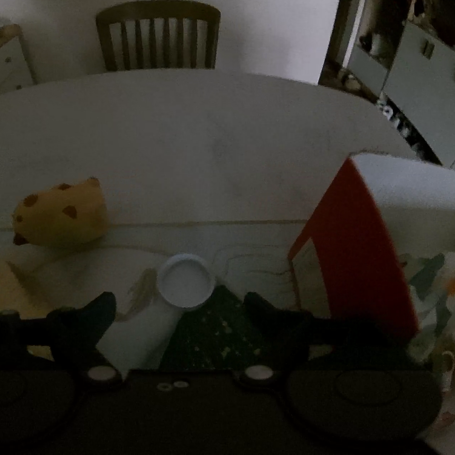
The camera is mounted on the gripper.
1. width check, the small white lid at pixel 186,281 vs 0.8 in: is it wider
yes
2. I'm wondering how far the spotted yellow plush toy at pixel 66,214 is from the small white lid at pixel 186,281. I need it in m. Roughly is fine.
Between the small white lid at pixel 186,281 and the spotted yellow plush toy at pixel 66,214, the distance is 0.09 m.
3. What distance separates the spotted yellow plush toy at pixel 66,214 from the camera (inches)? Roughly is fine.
From the viewpoint of this photo, the spotted yellow plush toy at pixel 66,214 is 6 in away.
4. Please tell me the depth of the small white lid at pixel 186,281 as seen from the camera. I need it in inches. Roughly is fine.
In this image, the depth of the small white lid at pixel 186,281 is roughly 7 in.
